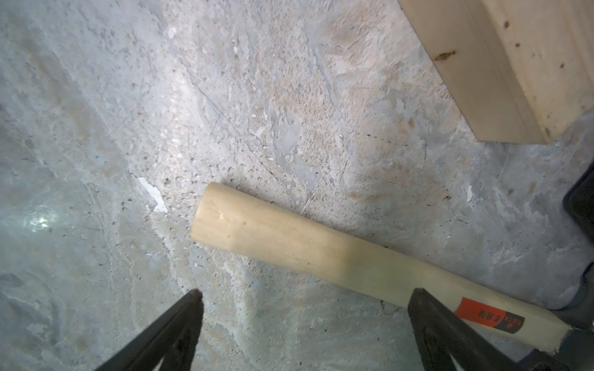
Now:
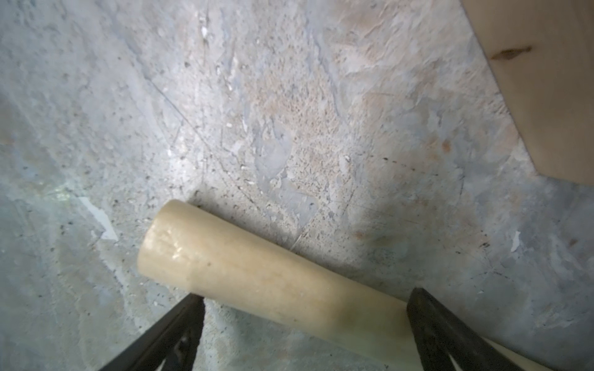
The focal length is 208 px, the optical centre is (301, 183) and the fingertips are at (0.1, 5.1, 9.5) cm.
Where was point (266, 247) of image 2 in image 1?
[283, 210]
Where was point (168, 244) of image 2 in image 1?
[214, 210]
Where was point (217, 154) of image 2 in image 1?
[245, 138]
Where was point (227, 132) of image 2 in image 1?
[253, 121]
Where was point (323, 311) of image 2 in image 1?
[329, 253]
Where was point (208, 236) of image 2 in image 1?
[242, 204]
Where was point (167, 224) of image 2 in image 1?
[212, 197]
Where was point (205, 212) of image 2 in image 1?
[236, 185]
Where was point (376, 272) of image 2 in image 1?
[368, 225]
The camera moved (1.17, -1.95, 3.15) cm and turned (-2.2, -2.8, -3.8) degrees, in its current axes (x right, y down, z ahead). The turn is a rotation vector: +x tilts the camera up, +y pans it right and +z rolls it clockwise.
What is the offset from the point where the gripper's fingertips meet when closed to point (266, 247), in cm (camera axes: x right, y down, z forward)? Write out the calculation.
Match in image 1: (283, 210)
Lens distortion: small
With the camera's turn undone = (283, 210) rotated by (2.2, 2.8, 3.8) degrees = (292, 201)
Disparity in y = 201 − 247 = -46 px
Pixels from centre = 201 − 183 = 18 px
Depth = (focal length × move down − pixels from centre × move ahead) ÷ disparity = (208 × (-1.95) − 18 × 3.15) ÷ (-46) = (-405.6 − 56.7) ÷ (-46) = -462.3 ÷ (-46) = 10.1 cm
Right of the camera ≈ -1.7 cm
Down from the camera ≈ 2.9 cm
From the fingertips = (right, down, depth) − fingertips = (-1.7, 2.9, 10.1) − (0.1, 5.1, 9.5) = (-1.8, -2.2, 0.6) cm
Between the fingers? maybe
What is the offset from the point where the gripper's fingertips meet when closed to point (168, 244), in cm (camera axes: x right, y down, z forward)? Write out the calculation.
Match in image 1: (214, 210)
Lens distortion: small
With the camera's turn undone = (214, 210) rotated by (2.2, 2.8, 3.8) degrees = (225, 196)
Disparity in x = 225 − 168 = 57 px
Pixels from centre = 225 − 301 = -76 px
Depth = (focal length × move right − pixels from centre × move ahead) ÷ disparity = (208 × 1.17 − (-76) × 3.15) ÷ 57 = (243.36 − (-239.4)) ÷ 57 = 482.76 ÷ 57 = 8.5 cm
Right of the camera ≈ -5.4 cm
Down from the camera ≈ 2.3 cm
From the fingertips = (right, down, depth) − fingertips = (-5.4, 2.3, 8.5) − (0.1, 5.1, 9.5) = (-5.5, -2.8, -1.0) cm
Between the fingers? no
